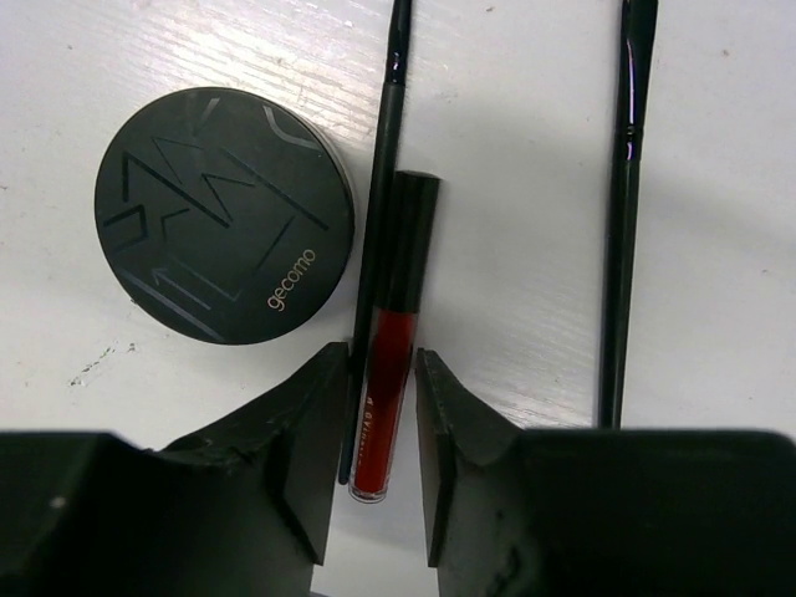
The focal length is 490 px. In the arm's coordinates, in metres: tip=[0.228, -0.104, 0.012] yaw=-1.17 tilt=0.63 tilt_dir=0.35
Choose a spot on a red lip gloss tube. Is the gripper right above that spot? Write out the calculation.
Red lip gloss tube: at (413, 198)
Spot straight below the gripper: (378, 357)
Offset right in the image ≈ 0.010 m
Offset up in the image ≈ 0.048 m
Image right, in the arm's axes = (cos(yaw), sin(yaw)) = (cos(-1.17), sin(-1.17)) = (0.390, -0.921)
Image up, in the arm's axes = (-sin(yaw), cos(yaw)) = (0.921, 0.390)
Move = offset right × image right + offset up × image up = 0.010 × (0.390, -0.921) + 0.048 × (0.921, 0.390) = (0.048, 0.010) m
Goal = tip + move = (0.228, -0.104) + (0.048, 0.010) = (0.276, -0.094) m
Length of the move = √(0.048² + 0.010²) = 0.049 m
Lined up (within 0.02 m)? 0.049 ≥ 0.02, so no
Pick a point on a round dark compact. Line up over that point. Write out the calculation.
Round dark compact: at (225, 204)
Spot straight below the gripper: (378, 357)
Offset right in the image ≈ -0.036 m
Offset up in the image ≈ 0.047 m
Image right, in the arm's axes = (cos(yaw), sin(yaw)) = (cos(-1.17), sin(-1.17)) = (0.390, -0.921)
Image up, in the arm's axes = (-sin(yaw), cos(yaw)) = (0.921, 0.390)
Move = offset right × image right + offset up × image up = -0.036 × (0.390, -0.921) + 0.047 × (0.921, 0.390) = (0.029, 0.051) m
Goal = tip + move = (0.228, -0.104) + (0.029, 0.051) = (0.257, -0.053) m
Length of the move = √(0.029² + 0.051²) = 0.059 m
Lined up to begin with (within 0.02 m)? 0.059 ≥ 0.02, so no
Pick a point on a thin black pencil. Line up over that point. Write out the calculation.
Thin black pencil: at (617, 268)
Spot straight below the gripper: (378, 357)
Offset right in the image ≈ 0.070 m
Offset up in the image ≈ 0.028 m
Image right, in the arm's axes = (cos(yaw), sin(yaw)) = (cos(-1.17), sin(-1.17)) = (0.390, -0.921)
Image up, in the arm's axes = (-sin(yaw), cos(yaw)) = (0.921, 0.390)
Move = offset right × image right + offset up × image up = 0.070 × (0.390, -0.921) + 0.028 × (0.921, 0.390) = (0.053, -0.054) m
Goal = tip + move = (0.228, -0.104) + (0.053, -0.054) = (0.281, -0.158) m
Length of the move = √(0.053² + (-0.054)²) = 0.076 m
Lined up to begin with (within 0.02 m)? 0.076 ≥ 0.02, so no
